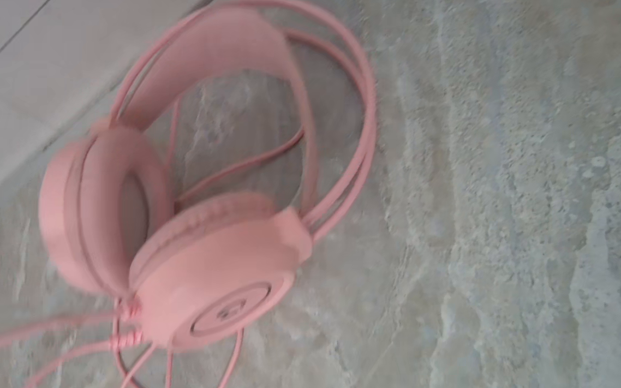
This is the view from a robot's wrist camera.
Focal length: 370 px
proximity winner the surface at (x=105, y=100) vs the surface at (x=86, y=282): The surface at (x=86, y=282).
distance from the surface at (x=86, y=282) to the surface at (x=314, y=256): 14.8cm.
viewer distance to the surface at (x=563, y=63): 25.2cm.
measured depth of the surface at (x=431, y=352): 22.4cm.
the surface at (x=386, y=293) distance from lens: 23.8cm.
real distance the surface at (x=192, y=125) to the surface at (x=105, y=100): 10.8cm.
